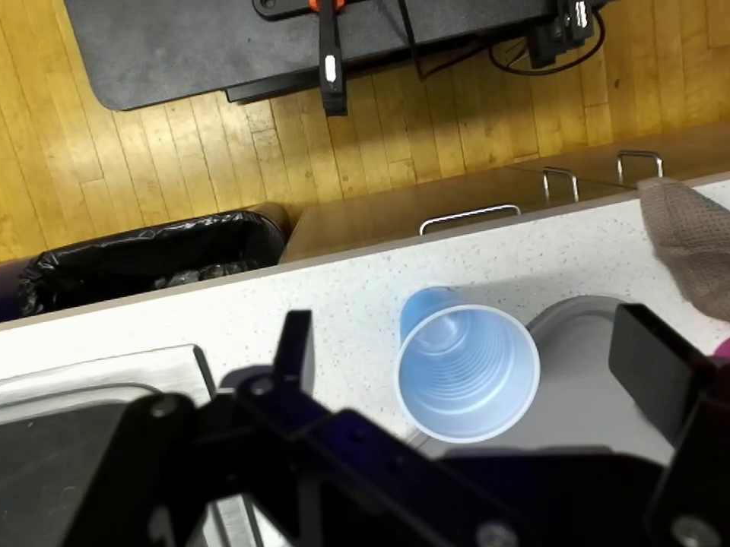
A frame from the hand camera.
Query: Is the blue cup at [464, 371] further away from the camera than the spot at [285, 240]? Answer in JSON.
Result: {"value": false}
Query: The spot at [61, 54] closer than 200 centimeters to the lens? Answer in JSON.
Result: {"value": true}
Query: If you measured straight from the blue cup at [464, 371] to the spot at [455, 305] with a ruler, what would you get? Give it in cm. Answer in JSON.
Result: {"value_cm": 10.7}
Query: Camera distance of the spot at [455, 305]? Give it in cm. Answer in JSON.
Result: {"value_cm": 33.9}
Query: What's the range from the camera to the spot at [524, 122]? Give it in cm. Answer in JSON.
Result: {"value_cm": 128.1}
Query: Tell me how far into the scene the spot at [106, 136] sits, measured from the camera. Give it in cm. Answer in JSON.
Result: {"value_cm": 125.8}
